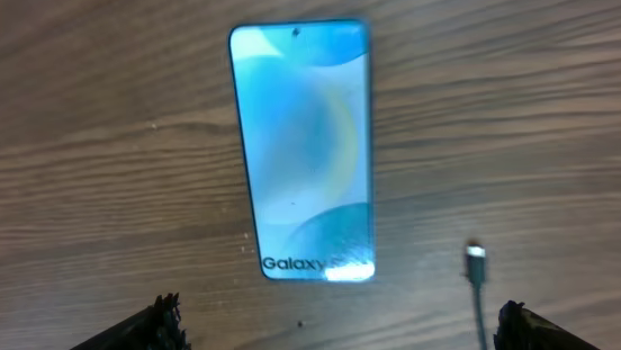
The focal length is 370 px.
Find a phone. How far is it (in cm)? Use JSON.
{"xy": [300, 60], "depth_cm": 19.0}
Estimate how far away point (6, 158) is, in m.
0.23
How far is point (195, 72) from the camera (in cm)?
20.5
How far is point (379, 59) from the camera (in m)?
0.20
